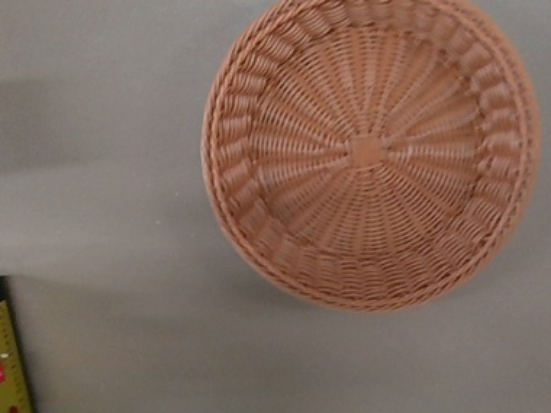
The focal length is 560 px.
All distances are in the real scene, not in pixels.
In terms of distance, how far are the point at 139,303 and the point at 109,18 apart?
28.2 centimetres

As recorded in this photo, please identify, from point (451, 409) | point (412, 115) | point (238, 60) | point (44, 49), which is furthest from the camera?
point (451, 409)

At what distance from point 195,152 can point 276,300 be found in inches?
6.77

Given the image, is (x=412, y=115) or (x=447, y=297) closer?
(x=412, y=115)

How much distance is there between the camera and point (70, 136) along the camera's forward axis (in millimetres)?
573

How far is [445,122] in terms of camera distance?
51.5cm

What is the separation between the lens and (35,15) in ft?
1.802

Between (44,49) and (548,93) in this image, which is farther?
(44,49)

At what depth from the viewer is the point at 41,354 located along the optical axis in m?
0.635

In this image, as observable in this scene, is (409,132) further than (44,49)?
No

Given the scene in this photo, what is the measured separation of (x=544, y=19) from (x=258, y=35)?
257mm

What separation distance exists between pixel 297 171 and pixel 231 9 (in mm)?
157

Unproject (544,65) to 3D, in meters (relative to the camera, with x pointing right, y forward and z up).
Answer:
(0.247, 0.507, 0.129)

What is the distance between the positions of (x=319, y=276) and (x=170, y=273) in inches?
6.35

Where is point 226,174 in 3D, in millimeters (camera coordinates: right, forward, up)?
(-43, 519, 28)

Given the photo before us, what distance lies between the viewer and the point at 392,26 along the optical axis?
19.77 inches

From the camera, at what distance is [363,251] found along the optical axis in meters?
0.554

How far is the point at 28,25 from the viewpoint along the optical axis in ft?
1.811

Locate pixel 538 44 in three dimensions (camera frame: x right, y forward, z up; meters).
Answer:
(0.239, 0.504, 0.148)

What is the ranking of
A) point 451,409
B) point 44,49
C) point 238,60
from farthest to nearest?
point 451,409 > point 44,49 > point 238,60

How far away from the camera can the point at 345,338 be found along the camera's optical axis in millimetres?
592

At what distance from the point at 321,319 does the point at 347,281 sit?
7.1 centimetres

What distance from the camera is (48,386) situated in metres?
0.644
